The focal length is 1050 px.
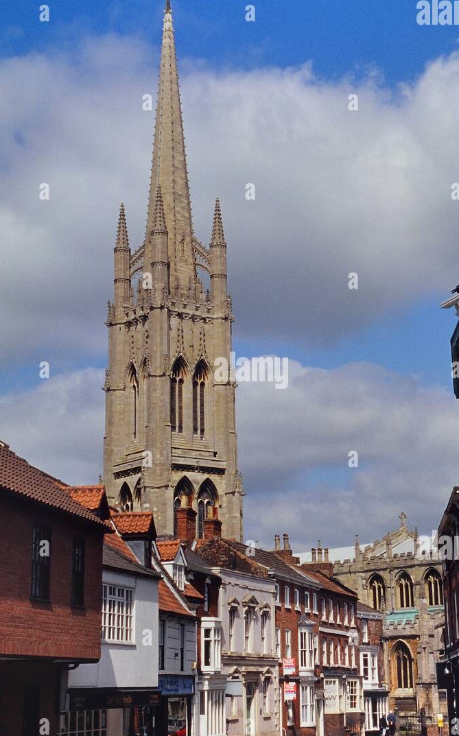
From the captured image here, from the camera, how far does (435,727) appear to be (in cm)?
7785

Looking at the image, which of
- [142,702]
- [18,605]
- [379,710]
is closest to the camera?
[18,605]

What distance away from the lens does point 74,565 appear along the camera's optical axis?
26232 millimetres

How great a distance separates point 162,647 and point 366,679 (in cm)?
4062

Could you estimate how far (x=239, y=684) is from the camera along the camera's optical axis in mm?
48756

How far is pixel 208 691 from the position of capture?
45.3m

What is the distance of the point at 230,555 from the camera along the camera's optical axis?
52.8 m

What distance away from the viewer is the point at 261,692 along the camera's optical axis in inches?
2083

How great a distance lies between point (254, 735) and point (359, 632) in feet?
81.8

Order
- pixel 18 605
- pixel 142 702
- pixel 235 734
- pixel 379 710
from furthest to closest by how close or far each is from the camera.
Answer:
pixel 379 710, pixel 235 734, pixel 142 702, pixel 18 605

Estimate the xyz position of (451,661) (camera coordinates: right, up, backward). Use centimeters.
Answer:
(911, -1207, -4264)

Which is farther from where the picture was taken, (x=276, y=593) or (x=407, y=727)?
(x=407, y=727)

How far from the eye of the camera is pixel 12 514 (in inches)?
913

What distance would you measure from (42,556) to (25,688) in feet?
10.5

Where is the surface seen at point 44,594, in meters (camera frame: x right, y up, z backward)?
(-4.32, -5.30, -24.49)

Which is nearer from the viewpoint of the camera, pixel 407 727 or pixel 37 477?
pixel 37 477

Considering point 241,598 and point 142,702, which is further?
point 241,598

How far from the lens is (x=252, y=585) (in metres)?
52.5

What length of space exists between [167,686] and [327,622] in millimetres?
30283

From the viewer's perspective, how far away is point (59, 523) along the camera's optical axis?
2543 centimetres

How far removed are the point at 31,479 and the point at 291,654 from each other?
3605 cm

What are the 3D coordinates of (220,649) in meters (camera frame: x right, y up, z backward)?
(-0.40, -12.66, -46.87)

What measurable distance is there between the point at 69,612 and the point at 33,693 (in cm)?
209
